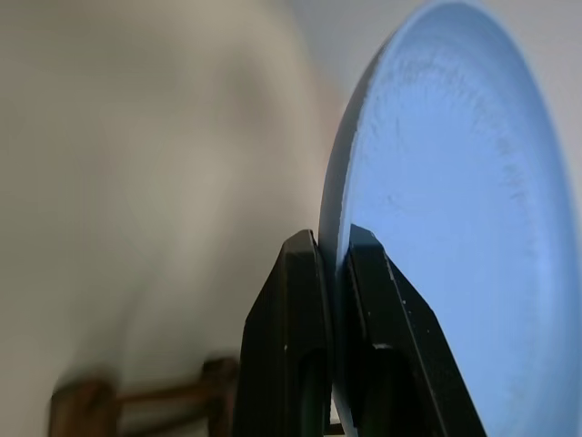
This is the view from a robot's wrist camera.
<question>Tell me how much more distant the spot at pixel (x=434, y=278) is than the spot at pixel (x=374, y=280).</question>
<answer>72 mm</answer>
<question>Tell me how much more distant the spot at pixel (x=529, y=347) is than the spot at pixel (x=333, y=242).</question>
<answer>101 mm</answer>
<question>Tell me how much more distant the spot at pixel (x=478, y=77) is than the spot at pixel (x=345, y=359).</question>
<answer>94 mm</answer>
